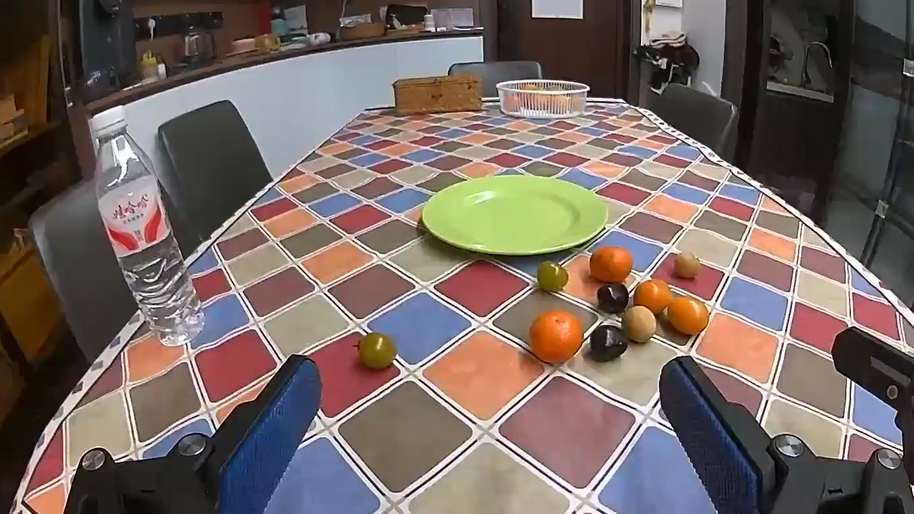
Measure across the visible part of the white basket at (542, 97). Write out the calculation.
True span ≈ 24.1 cm
Edge pixels: (498, 96), (586, 101)
Apparent span = √((586 - 498)² + (101 - 96)²) = 88 px
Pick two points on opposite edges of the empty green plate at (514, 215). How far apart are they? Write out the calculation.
True span ≈ 22.0 cm
Edge pixels: (421, 215), (608, 215)
Apparent span = 608 - 421 = 187 px
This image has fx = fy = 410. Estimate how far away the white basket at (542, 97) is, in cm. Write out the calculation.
Distance = focal length · true span / apparent span = 410 · 24.1 / 88 = 112.3 cm
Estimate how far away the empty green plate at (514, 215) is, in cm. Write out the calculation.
Distance = focal length · true span / apparent span = 410 · 22.0 / 187 = 48.2 cm
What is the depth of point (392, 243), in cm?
46.7
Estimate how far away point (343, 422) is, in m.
0.247
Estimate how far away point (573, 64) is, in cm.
248.6
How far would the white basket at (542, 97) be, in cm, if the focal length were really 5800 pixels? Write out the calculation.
Distance = focal length · true span / apparent span = 5800 · 24.1 / 88 = 1588.4 cm
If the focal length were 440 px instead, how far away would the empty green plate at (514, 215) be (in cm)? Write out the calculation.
Distance = focal length · true span / apparent span = 440 · 22.0 / 187 = 51.8 cm
